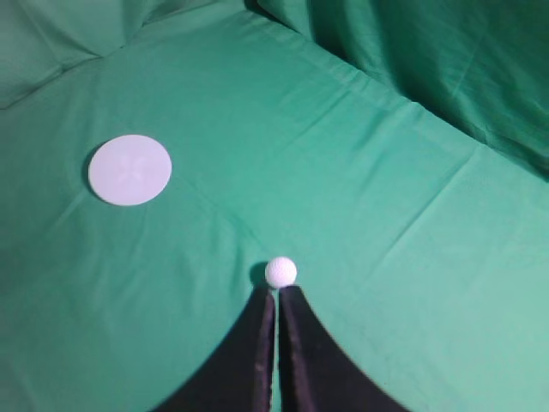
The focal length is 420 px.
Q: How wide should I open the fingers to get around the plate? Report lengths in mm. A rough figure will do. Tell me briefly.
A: That'd be about 126 mm.
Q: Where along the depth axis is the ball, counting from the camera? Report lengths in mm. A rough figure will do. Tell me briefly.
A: It's 530 mm away.
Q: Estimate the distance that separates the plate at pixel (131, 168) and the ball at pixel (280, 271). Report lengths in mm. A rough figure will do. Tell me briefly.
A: My estimate is 292 mm.
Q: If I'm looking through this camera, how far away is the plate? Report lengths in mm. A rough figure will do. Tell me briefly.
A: Its depth is about 651 mm.
